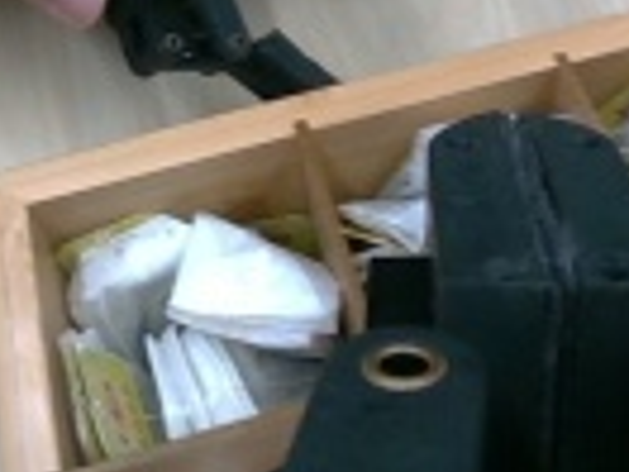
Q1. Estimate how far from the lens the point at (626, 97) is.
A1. The scene depth at the point at (626, 97) is 27.5 centimeters.

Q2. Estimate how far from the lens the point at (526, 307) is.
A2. The scene depth at the point at (526, 307) is 7.9 centimeters.

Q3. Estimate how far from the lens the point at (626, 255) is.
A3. The scene depth at the point at (626, 255) is 8.1 centimeters.

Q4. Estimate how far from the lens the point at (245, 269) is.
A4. The scene depth at the point at (245, 269) is 25.4 centimeters.

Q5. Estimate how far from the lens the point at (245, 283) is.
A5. The scene depth at the point at (245, 283) is 25.3 centimeters.

